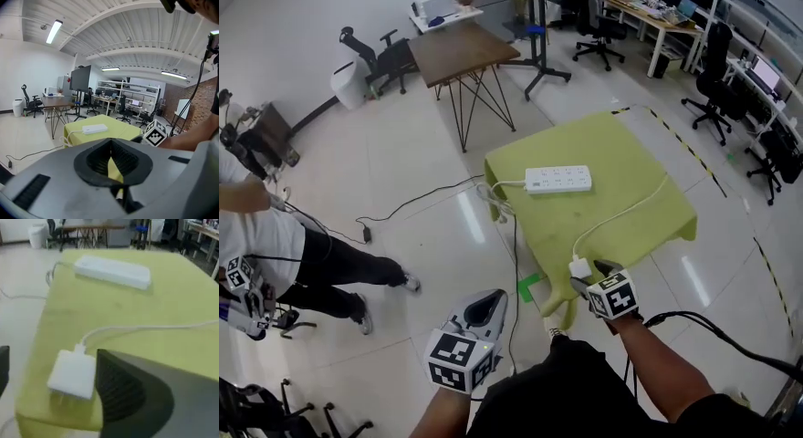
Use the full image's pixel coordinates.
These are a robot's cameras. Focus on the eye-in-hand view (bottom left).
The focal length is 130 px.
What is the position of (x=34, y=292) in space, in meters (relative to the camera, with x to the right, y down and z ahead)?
(-0.902, -0.418, 1.363)

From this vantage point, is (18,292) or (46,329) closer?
(46,329)

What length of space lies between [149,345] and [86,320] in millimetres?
123

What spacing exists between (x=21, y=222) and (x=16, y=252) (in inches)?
38.09

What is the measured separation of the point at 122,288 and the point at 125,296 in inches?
1.19

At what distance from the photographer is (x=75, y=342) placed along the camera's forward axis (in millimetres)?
224

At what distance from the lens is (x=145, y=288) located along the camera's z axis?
0.344 metres

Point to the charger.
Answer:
(74,375)

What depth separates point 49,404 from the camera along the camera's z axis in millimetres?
160

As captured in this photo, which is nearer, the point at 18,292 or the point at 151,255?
the point at 151,255

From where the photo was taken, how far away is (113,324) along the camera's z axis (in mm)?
265

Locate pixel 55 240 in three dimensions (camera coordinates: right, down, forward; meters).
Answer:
(-1.135, -2.036, 2.332)

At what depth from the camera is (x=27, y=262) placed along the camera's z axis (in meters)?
1.800

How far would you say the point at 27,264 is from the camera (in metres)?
1.745

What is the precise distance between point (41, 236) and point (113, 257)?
277.2cm

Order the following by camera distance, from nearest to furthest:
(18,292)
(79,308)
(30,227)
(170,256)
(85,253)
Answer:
1. (79,308)
2. (85,253)
3. (170,256)
4. (18,292)
5. (30,227)

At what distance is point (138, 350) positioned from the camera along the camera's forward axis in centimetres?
24.0

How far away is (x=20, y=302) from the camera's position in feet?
4.013
